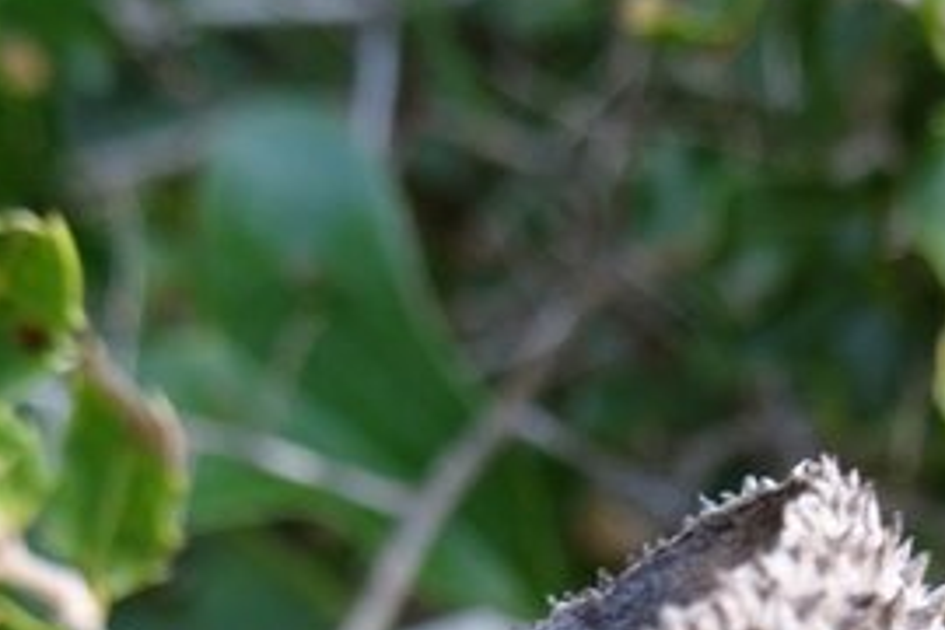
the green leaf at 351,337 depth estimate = 18.1 cm.
